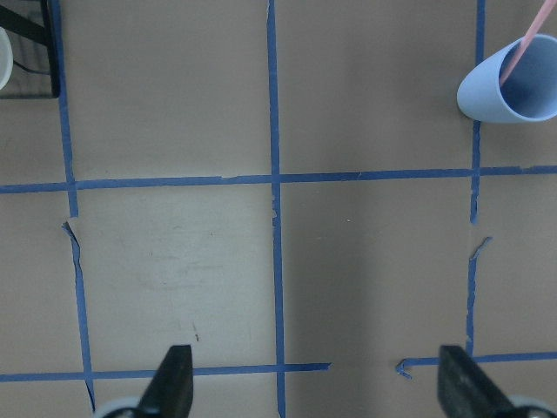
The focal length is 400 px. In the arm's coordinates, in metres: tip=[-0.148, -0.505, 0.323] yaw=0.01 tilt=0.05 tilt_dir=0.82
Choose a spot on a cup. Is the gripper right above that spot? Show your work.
Cup: at (526, 97)
Where the gripper would land: (284, 237)
Error right in the image ≈ 0.265 m
Error up in the image ≈ 0.151 m
Image right, in the arm's axes = (cos(yaw), sin(yaw)) = (cos(0.01), sin(0.01)) = (1.000, 0.010)
Image up, in the arm's axes = (-sin(yaw), cos(yaw)) = (-0.010, 1.000)
Move = error right × image right + error up × image up = 0.265 × (1.000, 0.010) + 0.151 × (-0.010, 1.000) = (0.263, 0.154) m
New position = tip + move = (-0.148, -0.505) + (0.263, 0.154) = (0.115, -0.351) m
Length of the move = √(0.263² + 0.154²) = 0.305 m
Lined up (within 0.02 m)? 0.305 ≥ 0.02, so no
